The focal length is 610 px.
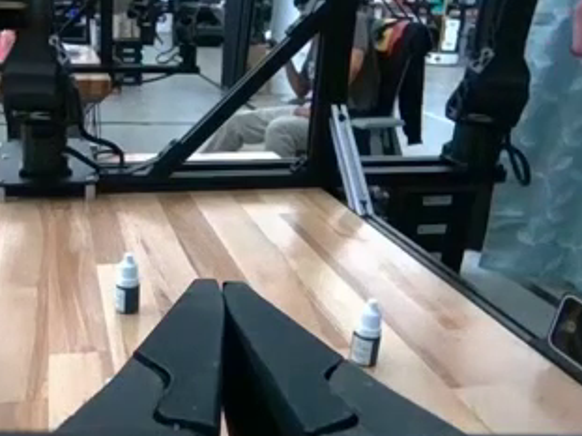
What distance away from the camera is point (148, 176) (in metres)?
0.760

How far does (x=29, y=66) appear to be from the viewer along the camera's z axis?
63.4 centimetres

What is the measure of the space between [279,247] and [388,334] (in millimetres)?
172

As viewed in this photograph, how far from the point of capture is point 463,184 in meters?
0.939

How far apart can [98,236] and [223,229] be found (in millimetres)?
137

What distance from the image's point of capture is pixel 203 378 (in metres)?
0.069

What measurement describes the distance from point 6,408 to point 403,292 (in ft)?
1.146

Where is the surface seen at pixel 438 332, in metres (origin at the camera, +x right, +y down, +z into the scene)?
(0.112, 0.090, 0.509)

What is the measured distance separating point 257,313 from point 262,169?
762 mm

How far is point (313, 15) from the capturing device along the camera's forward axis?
30.25 inches

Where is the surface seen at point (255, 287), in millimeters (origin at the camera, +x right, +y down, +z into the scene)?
(-33, 61, 542)

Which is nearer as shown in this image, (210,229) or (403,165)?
(210,229)

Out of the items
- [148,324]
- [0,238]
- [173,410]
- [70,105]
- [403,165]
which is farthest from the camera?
[403,165]

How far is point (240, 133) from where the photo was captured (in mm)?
955

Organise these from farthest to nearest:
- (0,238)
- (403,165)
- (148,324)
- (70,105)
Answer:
(403,165) > (70,105) > (0,238) > (148,324)

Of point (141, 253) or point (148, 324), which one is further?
point (141, 253)

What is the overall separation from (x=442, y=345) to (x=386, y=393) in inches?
17.33

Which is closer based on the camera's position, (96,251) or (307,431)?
(307,431)

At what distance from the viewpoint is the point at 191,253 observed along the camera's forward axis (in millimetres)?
597

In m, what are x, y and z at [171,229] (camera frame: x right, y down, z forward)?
(-0.131, 0.012, 0.649)

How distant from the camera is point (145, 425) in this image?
57 mm

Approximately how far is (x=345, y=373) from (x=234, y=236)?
57.6 centimetres

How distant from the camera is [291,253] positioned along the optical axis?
62.3 cm
